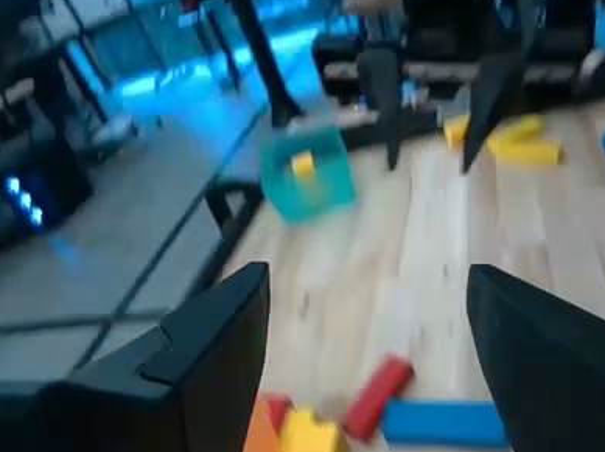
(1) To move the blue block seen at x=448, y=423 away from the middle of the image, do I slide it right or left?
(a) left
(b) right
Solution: b
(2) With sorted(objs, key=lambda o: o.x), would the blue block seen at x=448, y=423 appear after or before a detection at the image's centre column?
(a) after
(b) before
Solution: a
